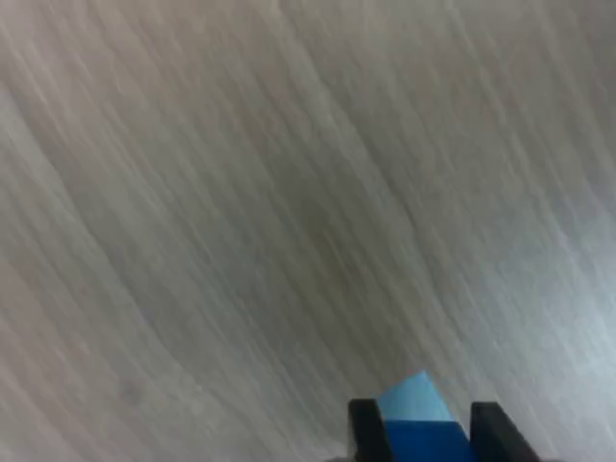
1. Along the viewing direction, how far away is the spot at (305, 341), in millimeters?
185 millimeters.
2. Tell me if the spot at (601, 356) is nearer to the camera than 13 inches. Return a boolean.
True
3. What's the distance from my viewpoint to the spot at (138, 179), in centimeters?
17.4 centimeters.
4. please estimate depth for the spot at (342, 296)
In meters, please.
0.182 meters.
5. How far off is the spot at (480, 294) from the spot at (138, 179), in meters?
0.109 meters.
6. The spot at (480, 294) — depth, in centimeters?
18.2 centimeters.
